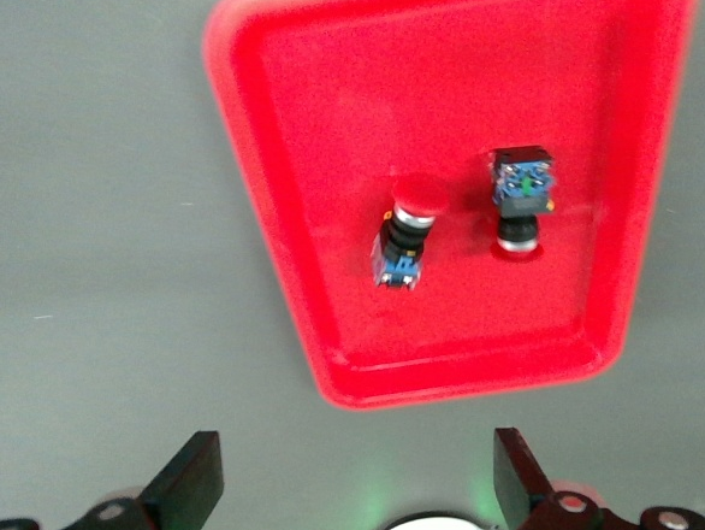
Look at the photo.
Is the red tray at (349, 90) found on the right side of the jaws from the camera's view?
No

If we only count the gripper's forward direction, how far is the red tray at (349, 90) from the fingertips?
About 141 millimetres

